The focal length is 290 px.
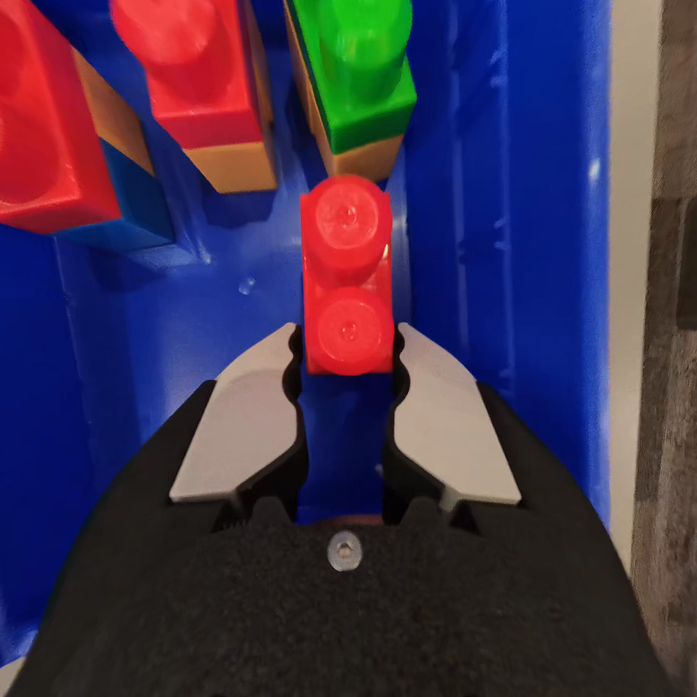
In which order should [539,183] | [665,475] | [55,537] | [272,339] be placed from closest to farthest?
1. [539,183]
2. [272,339]
3. [55,537]
4. [665,475]

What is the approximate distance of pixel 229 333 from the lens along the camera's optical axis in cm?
16.0

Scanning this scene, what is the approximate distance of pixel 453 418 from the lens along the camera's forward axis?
79 mm

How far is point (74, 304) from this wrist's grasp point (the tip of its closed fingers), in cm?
14.4

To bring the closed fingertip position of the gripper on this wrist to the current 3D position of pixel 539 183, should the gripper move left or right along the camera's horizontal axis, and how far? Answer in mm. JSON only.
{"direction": "right", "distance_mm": 50}

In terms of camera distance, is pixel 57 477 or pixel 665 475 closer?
pixel 57 477

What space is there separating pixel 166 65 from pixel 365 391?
14.9 cm

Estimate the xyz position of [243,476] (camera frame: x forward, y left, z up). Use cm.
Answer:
(6.4, 2.3, -2.8)

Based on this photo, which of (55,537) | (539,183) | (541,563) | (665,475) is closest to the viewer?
(541,563)

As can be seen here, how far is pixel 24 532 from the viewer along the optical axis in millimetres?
127

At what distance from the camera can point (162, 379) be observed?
160mm

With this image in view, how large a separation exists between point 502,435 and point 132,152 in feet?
0.605

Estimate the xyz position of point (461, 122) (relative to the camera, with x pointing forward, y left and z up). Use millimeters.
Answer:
(107, -41, 82)

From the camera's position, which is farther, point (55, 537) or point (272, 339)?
point (55, 537)

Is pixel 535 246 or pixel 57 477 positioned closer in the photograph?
pixel 535 246

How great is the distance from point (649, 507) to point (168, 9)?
5.104ft

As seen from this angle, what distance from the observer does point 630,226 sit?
0.170m

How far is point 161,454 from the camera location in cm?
6.9

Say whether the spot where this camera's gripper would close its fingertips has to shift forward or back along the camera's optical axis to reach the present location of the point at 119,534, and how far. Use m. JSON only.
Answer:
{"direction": "back", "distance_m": 0.089}

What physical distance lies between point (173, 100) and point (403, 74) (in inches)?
3.02

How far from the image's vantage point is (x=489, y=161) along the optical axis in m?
0.092

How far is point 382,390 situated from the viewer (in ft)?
0.557

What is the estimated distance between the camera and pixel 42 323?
141mm

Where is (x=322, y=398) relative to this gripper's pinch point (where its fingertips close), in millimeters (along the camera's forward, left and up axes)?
(25, 14, -38)

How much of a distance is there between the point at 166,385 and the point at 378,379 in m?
0.117

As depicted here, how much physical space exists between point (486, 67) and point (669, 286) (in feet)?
4.229

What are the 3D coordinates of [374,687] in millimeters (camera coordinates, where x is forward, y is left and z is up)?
(37, -3, -42)
